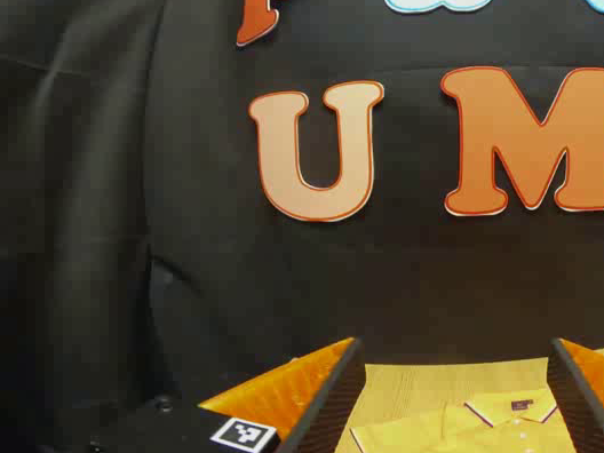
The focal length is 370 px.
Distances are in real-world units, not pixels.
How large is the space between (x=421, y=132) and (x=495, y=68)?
15.1cm

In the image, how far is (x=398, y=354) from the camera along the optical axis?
1.867 feet

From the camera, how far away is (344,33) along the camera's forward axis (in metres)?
0.491

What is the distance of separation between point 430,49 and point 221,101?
0.356 metres

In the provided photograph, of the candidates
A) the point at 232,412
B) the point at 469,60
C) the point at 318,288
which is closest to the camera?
the point at 232,412

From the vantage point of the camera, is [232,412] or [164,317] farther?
[164,317]

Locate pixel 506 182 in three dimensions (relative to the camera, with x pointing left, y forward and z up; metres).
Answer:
(-0.276, 0.438, 0.067)

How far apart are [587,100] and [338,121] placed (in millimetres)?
371

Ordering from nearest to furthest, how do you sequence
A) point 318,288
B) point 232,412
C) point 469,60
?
point 232,412 < point 469,60 < point 318,288

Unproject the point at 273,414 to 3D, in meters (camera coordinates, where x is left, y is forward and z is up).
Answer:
(0.016, 0.106, -0.068)

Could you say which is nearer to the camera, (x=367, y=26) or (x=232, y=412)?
(x=232, y=412)

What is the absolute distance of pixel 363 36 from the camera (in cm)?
48.0

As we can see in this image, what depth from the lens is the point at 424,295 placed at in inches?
20.94

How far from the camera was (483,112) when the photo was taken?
431mm

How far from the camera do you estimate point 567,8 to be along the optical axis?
0.334m

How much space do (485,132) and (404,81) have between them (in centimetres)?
14.6

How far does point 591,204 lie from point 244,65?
607 mm

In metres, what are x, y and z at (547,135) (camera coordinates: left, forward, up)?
(-0.326, 0.398, 0.141)

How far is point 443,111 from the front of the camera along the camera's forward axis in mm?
460

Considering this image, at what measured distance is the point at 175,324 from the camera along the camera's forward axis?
662 millimetres

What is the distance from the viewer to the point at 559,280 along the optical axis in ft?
1.453

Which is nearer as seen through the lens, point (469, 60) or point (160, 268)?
point (469, 60)

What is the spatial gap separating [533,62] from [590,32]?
0.114 meters
